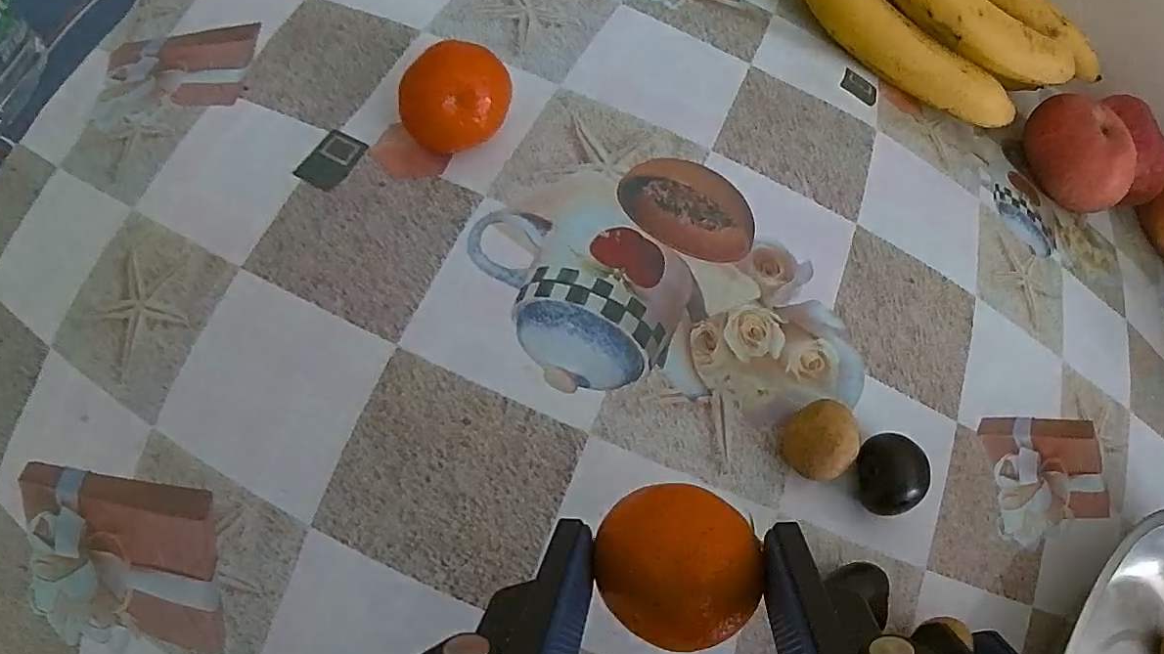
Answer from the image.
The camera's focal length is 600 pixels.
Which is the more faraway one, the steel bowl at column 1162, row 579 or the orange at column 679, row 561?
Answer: The steel bowl
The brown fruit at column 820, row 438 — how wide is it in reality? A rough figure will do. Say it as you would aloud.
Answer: Twenty-six millimetres
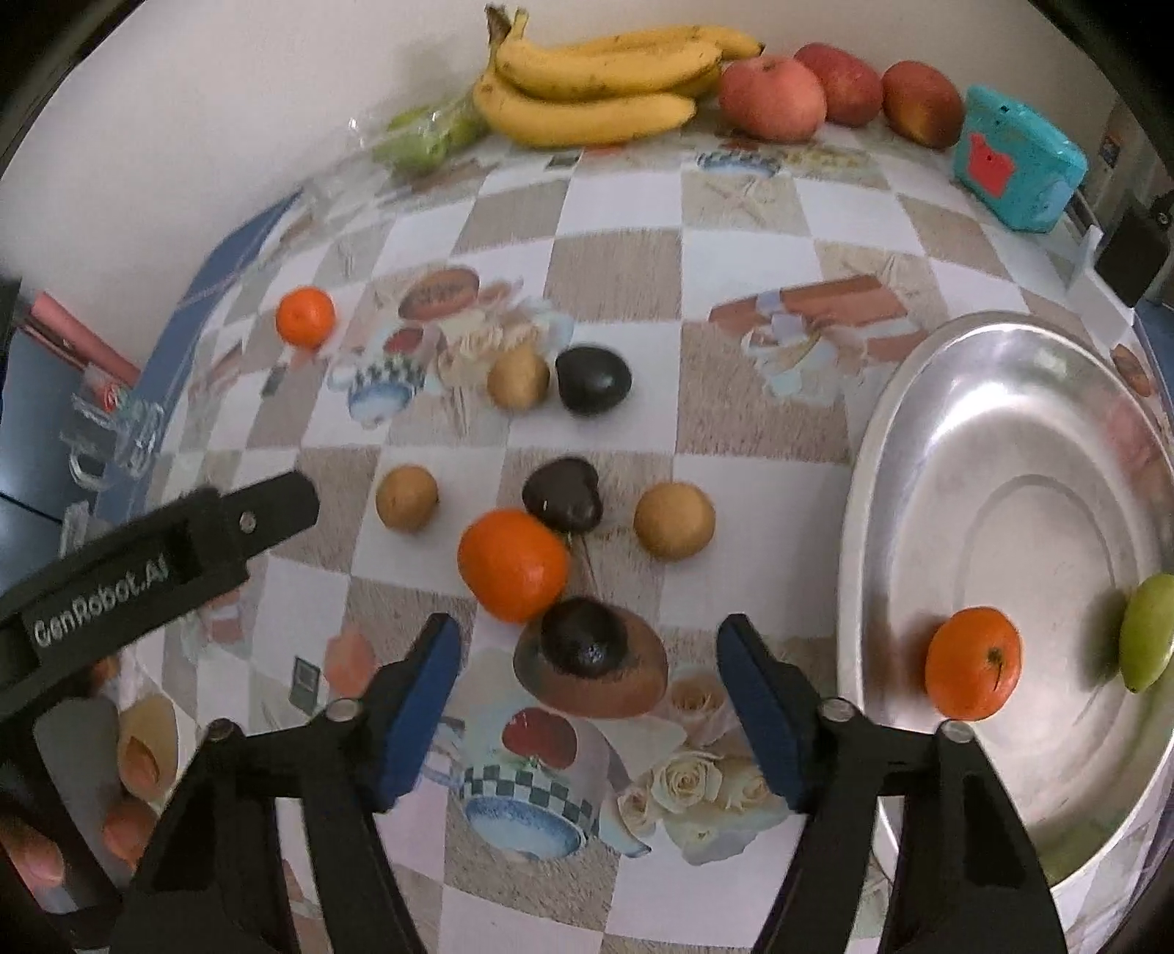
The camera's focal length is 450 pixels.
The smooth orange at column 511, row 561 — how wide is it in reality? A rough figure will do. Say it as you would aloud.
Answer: Thirty-five millimetres
